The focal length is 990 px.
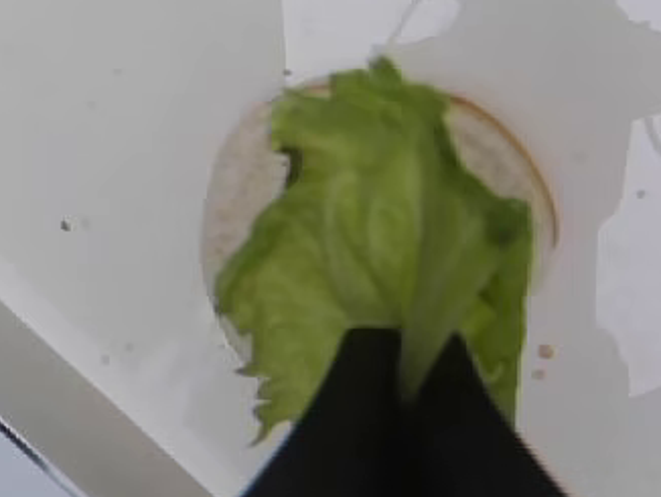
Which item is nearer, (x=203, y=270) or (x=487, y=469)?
(x=487, y=469)

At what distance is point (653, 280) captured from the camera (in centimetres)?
24.4

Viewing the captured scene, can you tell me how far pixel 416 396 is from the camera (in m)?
0.102

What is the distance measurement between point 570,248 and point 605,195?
1.6 cm

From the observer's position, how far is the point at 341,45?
0.793 ft

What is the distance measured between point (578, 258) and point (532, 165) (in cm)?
3.0

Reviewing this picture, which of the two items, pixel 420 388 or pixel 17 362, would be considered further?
pixel 17 362

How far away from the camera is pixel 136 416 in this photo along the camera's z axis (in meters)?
0.290

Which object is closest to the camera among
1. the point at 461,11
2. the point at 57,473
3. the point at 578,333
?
the point at 461,11

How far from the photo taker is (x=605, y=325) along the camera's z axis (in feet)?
0.822

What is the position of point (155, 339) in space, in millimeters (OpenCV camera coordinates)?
(-48, 24, 280)

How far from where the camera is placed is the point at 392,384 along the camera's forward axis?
10.4 cm

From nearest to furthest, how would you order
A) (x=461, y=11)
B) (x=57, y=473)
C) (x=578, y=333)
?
(x=461, y=11), (x=578, y=333), (x=57, y=473)

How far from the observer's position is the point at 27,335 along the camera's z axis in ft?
0.939

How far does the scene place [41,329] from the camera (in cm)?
28.7

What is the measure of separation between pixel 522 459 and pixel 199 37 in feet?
0.598

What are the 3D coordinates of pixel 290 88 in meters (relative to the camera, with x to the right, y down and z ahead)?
(-0.010, -0.040, 0.247)

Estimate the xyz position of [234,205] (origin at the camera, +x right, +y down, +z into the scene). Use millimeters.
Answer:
(-24, -11, 247)

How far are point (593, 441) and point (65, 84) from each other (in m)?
0.166

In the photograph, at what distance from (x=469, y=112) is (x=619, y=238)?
1.98 inches

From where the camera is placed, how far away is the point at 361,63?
24.1 cm

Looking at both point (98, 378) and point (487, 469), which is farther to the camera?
point (98, 378)

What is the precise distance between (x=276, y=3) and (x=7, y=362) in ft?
0.400
